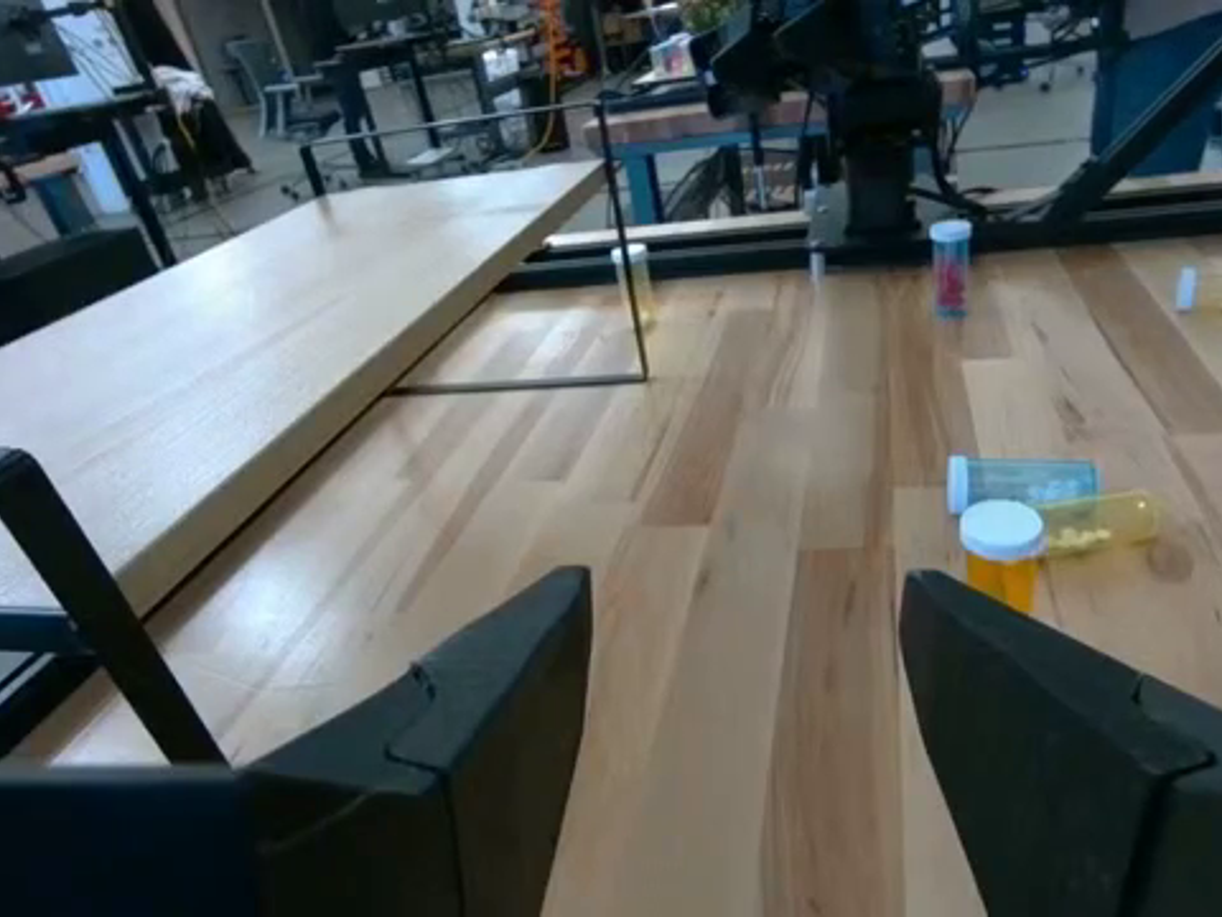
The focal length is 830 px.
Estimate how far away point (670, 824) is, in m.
0.263
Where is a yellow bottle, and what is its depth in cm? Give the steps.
Pixel: (1001, 526)
Opposite edges: (966, 556), (1037, 556)
Span in the image = 1037 - 966 = 71 px
Physical span: about 2.2 cm
Depth = focal length * physical span / span in the image = 830 * 2.2 / 71 = 25.7 cm
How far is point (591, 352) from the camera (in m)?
0.614
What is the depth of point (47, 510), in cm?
15.1
